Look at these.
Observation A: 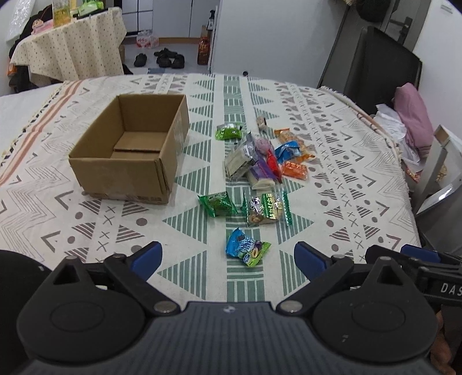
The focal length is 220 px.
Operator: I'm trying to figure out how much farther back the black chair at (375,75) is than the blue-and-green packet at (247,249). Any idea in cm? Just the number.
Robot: 31.0
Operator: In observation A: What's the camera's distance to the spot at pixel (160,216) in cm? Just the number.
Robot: 32.6
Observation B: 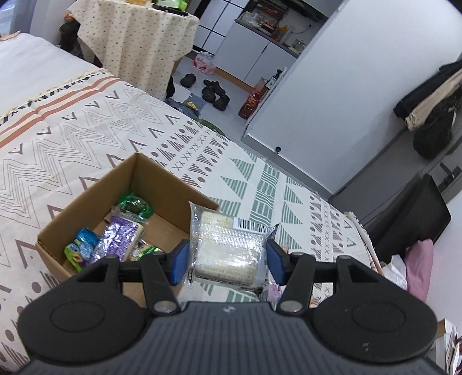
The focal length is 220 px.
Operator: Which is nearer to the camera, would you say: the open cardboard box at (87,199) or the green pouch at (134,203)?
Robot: open cardboard box
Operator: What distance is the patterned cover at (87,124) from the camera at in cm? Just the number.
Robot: 39.8
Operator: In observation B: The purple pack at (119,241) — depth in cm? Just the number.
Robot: 24.9
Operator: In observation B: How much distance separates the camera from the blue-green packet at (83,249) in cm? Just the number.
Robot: 21.9
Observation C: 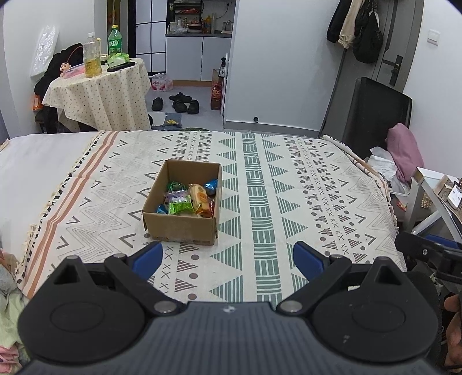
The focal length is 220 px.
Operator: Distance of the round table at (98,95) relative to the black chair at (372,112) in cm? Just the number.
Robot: 125.9
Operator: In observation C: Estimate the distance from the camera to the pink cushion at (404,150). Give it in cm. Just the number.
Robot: 73.1
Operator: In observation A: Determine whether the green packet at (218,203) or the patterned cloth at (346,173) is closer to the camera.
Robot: green packet
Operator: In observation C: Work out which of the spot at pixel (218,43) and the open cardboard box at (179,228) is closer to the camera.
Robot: open cardboard box at (179,228)
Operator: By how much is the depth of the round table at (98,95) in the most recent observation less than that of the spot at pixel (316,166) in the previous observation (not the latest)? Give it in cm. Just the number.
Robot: 83.7
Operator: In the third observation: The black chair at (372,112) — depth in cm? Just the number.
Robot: 77.6
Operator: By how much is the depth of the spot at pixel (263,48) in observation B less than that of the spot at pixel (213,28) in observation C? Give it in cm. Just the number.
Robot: 33.2
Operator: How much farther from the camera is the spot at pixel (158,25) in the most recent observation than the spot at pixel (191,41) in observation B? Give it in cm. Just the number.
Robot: 157.3
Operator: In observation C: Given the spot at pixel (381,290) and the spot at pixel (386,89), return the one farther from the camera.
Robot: spot at pixel (386,89)
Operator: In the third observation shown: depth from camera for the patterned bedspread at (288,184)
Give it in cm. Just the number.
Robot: 67.1
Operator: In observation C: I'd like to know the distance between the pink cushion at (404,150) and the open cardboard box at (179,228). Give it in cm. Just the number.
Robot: 100.0
